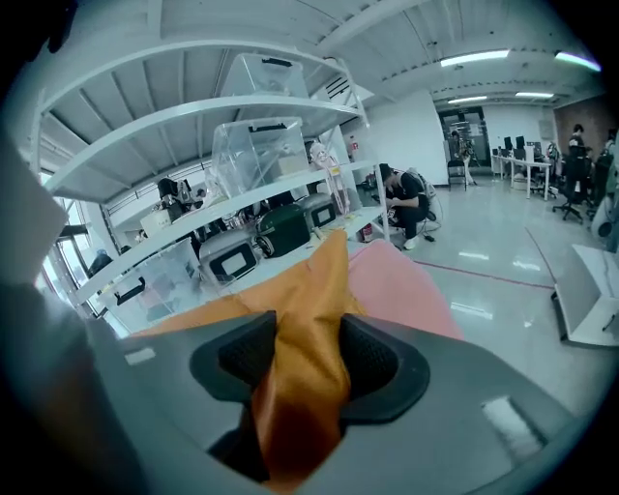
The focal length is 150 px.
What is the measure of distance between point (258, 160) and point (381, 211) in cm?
107.5

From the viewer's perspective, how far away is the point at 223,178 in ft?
1.77

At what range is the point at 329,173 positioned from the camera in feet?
2.48

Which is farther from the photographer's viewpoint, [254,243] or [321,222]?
[321,222]

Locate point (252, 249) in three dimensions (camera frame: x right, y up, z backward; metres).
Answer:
(-0.315, -0.066, -0.781)

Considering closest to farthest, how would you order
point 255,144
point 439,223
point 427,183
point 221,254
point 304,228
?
point 255,144 → point 221,254 → point 304,228 → point 427,183 → point 439,223

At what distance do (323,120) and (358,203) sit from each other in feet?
2.56

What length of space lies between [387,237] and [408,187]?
0.60 m

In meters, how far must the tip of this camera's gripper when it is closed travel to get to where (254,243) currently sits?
0.86

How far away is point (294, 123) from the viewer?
575 millimetres

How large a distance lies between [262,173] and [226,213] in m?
0.23

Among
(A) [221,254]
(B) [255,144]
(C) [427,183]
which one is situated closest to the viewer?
(B) [255,144]

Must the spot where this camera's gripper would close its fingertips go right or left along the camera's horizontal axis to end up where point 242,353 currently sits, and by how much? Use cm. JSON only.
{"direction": "left", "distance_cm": 2.5}

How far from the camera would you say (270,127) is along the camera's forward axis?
0.51 meters

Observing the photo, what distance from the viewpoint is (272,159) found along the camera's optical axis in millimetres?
582

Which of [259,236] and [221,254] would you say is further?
[259,236]

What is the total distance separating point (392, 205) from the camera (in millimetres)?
1449

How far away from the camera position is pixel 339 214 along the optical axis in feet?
3.99

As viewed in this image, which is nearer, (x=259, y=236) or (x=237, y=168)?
(x=237, y=168)

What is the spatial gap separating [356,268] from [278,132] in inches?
25.00

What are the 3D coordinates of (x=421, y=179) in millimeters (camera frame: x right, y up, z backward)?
(1239, 651, -1314)

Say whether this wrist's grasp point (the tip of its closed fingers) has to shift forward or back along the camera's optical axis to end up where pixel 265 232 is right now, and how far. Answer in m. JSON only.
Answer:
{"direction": "forward", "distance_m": 0.685}

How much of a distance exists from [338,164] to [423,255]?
1288mm

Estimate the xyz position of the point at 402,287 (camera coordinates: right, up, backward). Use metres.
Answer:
(0.125, -0.066, -0.170)

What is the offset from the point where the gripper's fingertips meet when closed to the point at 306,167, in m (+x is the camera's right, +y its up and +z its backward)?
(-0.009, 0.408, -0.585)

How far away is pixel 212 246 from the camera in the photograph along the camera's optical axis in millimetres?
636

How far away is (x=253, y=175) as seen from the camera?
0.56 m
